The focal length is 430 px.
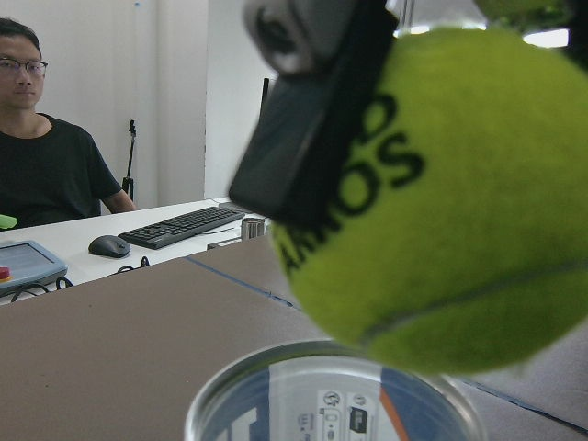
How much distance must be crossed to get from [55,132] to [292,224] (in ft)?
4.941

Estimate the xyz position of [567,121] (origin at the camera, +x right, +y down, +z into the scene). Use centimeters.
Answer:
(6.2, -2.3, 9.7)

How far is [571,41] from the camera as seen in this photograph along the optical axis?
13.1 cm

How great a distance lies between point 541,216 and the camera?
10.0cm

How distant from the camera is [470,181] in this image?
0.327 ft

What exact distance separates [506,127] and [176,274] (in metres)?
0.684

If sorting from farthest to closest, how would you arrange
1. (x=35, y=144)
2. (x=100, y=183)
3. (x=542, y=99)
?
(x=100, y=183) > (x=35, y=144) > (x=542, y=99)

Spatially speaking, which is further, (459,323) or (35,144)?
(35,144)

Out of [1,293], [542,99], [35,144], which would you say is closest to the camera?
[542,99]

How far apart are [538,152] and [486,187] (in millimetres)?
14

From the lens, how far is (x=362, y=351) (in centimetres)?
13.2

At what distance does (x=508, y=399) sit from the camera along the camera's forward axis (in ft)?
1.513

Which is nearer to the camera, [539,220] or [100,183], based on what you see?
[539,220]

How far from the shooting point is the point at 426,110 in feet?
0.331

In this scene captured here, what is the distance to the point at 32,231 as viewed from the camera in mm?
1199

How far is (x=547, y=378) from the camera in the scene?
1.653 ft

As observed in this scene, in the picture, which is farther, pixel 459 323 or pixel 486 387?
pixel 486 387

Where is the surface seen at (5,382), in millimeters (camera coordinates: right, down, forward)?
(-291, 161, 427)

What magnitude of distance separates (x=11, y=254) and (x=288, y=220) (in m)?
1.039

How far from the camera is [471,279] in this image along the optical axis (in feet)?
0.354

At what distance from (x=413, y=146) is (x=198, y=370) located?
1.419ft

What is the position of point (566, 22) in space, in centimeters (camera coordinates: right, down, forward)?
(8.5, -6.3, 13.3)

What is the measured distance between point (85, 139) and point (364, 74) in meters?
1.556
